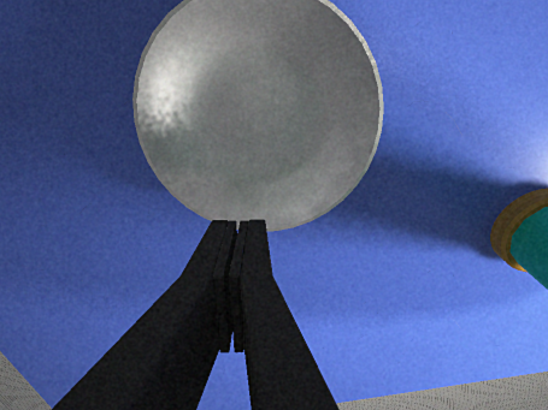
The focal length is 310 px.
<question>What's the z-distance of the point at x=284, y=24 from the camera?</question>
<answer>Around 23 centimetres.</answer>
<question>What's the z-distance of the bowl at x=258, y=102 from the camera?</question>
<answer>Around 27 centimetres.</answer>
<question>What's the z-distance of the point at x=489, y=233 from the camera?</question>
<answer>Around 33 centimetres.</answer>
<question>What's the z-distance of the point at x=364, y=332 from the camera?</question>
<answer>Around 39 centimetres.</answer>
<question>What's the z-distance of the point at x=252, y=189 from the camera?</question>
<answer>Around 30 centimetres.</answer>
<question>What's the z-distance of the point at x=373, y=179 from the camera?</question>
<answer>Around 30 centimetres.</answer>
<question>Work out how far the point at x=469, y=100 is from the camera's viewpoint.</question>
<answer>Around 27 centimetres.</answer>
